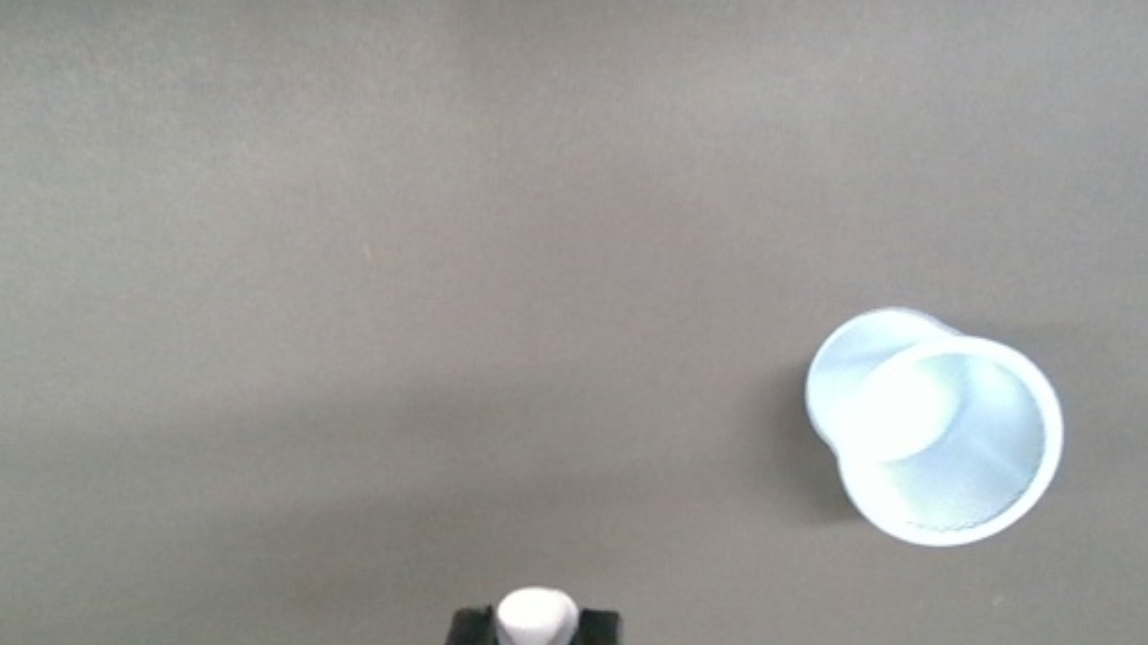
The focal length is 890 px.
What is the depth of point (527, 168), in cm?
44.3
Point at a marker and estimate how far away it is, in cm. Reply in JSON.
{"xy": [538, 627], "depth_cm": 14.9}
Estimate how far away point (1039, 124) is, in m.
0.423
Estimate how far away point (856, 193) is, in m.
0.436
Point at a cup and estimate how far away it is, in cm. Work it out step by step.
Position in the image: (936, 426)
Opposite edges: (805, 388), (1052, 478)
Size in the image = √((1052 - 805)² + (478 - 388)²) = 263 px
True size ≈ 12.3 cm
Depth = focal length · true size / size in the image = 890 · 12.3 / 263 = 41.6 cm
